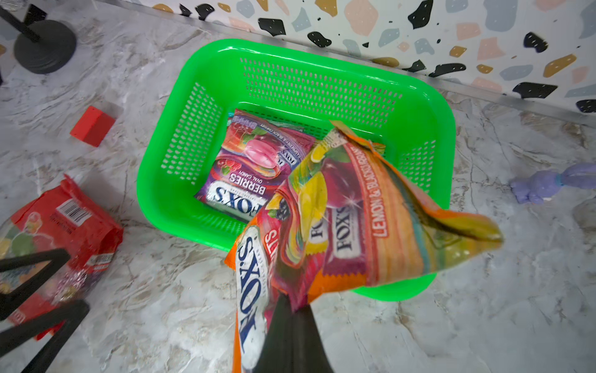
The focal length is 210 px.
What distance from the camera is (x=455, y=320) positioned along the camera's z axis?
30.3cm

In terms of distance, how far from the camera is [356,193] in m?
0.093

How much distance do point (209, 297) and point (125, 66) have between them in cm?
45.4

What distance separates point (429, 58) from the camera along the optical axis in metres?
0.384

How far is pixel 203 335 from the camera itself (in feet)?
1.012

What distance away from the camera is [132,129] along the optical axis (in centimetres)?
39.1

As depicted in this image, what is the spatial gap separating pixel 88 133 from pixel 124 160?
0.066 metres

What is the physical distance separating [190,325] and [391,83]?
434 millimetres

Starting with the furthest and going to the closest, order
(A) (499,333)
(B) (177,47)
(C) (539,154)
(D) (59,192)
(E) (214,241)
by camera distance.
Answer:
(B) (177,47) > (C) (539,154) > (D) (59,192) > (A) (499,333) > (E) (214,241)

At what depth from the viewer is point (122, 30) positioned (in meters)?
0.444

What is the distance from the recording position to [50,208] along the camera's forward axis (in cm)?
30.6

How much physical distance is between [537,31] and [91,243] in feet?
2.291

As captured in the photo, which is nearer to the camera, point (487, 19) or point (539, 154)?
point (487, 19)

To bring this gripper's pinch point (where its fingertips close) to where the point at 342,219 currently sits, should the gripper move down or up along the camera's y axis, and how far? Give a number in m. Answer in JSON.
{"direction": "up", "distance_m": 0.037}

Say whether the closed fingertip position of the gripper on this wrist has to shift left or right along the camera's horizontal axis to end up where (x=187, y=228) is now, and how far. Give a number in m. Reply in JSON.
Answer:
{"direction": "left", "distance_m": 0.127}

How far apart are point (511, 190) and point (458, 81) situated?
208 mm

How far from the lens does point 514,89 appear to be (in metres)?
0.385

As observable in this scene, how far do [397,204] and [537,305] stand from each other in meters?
0.411

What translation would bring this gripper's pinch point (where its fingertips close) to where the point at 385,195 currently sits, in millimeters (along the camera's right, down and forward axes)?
(38, -47, -6)

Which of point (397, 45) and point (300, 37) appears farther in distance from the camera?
point (300, 37)

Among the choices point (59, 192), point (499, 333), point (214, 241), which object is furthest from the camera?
point (59, 192)

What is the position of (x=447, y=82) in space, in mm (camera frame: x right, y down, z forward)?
(297, -186, 404)

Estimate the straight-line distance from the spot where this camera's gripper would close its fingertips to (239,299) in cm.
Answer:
3.8

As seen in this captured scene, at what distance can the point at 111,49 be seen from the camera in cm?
43.4

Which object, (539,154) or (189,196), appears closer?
(189,196)

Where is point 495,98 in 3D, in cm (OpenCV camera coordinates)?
(37.1, -14.9, 38.4)

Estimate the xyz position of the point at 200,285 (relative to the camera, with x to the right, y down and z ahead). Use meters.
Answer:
(-0.144, 0.145, 0.324)
